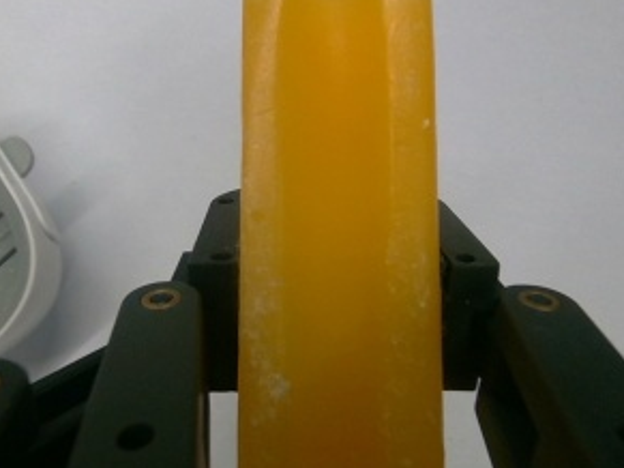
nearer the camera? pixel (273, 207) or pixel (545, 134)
Pixel (273, 207).
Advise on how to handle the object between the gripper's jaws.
Grip it gently but firmly.
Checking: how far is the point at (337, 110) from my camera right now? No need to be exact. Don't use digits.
Seventy-six millimetres.
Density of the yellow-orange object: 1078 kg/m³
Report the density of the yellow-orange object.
The yellow-orange object has a density of 1078 kg/m³.
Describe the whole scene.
A black gripper has its jaws on either side of a long, yellow-orange object with a scuffed, waxy-looking surface. Behind it is a plain, pale grey surface. Part of a rounded white and grey object shows at the left edge.
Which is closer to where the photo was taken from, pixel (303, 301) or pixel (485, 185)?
Pixel (303, 301).
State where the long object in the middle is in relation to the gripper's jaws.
The long yellow-orange object is between the two black jaws of the gripper.
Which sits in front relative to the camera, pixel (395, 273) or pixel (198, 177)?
Pixel (395, 273).
